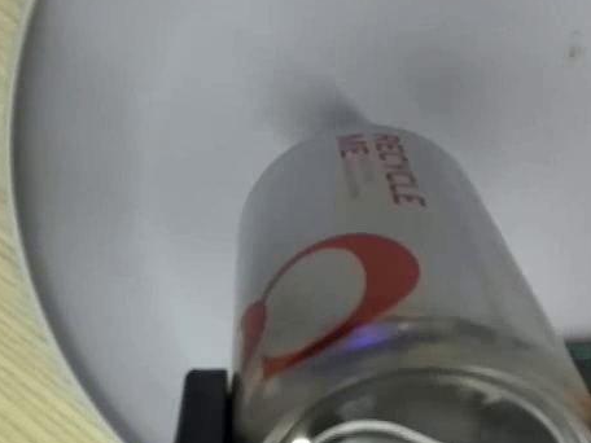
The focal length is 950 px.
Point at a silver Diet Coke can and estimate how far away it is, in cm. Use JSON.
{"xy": [415, 412], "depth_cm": 13.4}
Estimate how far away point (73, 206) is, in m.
0.269
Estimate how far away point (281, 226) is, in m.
0.183
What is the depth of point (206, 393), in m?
0.159
